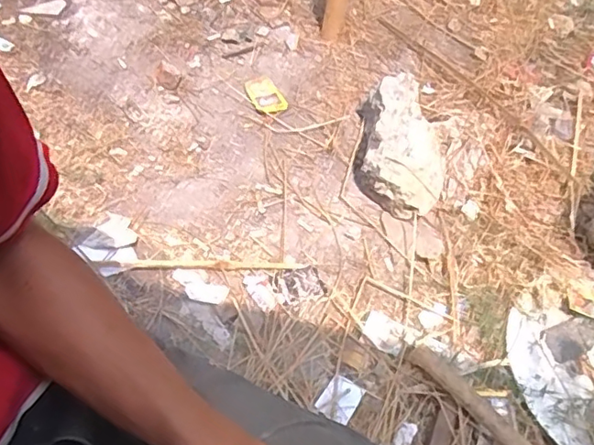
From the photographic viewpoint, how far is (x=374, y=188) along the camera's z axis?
1.086m

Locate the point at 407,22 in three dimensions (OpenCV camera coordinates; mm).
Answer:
(277, -503, 1401)

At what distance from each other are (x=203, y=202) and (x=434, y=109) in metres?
0.575

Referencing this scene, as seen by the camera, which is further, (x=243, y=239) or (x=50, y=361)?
(x=243, y=239)

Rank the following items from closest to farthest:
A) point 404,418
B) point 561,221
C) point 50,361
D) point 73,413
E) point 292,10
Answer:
point 50,361, point 73,413, point 404,418, point 561,221, point 292,10

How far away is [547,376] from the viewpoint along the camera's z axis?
3.012ft

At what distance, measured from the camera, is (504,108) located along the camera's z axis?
4.136ft

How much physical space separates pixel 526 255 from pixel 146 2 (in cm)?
99.4

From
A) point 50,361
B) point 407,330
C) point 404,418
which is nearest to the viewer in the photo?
point 50,361

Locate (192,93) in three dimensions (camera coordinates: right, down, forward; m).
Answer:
(-0.220, -0.272, 1.178)

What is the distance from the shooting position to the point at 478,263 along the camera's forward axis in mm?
1050

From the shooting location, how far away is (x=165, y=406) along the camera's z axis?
0.389 meters

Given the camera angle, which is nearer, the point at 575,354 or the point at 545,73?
the point at 575,354

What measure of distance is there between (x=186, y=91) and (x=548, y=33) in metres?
0.935

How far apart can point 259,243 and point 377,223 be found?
0.234 m

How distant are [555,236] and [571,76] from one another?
0.481 metres

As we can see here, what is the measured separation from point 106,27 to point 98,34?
2.7 cm

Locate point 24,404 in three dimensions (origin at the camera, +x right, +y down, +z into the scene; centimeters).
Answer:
(-20.5, 13.7, 41.9)

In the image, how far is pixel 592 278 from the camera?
105.5 centimetres

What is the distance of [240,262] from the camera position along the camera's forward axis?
98.3cm

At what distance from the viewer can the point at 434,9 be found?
56.65 inches

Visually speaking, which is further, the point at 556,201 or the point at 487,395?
the point at 556,201

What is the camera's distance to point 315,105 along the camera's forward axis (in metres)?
1.218
